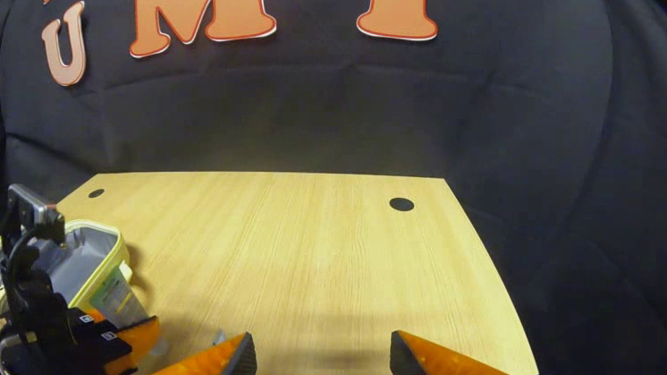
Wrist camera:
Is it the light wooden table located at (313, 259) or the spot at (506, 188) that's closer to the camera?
light wooden table located at (313, 259)
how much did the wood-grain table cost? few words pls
Can't tell from the photo.
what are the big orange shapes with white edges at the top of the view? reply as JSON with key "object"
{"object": "cut-out letters"}
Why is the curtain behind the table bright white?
It isn't white; the curtain behind the table is black.
